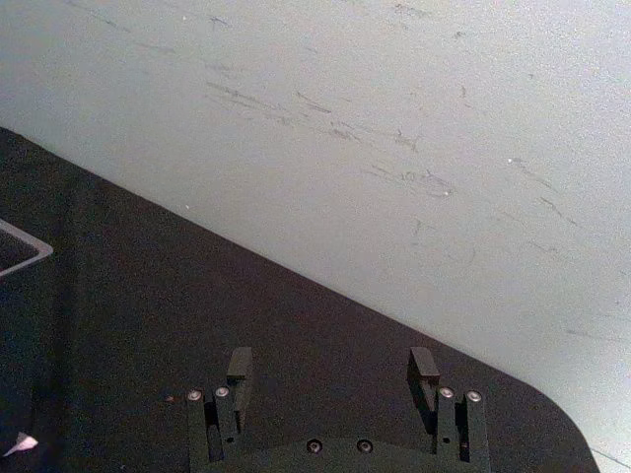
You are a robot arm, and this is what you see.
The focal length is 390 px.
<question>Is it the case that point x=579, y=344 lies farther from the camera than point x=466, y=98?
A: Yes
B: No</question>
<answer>A</answer>
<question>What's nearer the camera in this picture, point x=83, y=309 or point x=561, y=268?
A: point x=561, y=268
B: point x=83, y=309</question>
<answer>B</answer>
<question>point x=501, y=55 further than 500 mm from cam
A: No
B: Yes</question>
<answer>A</answer>
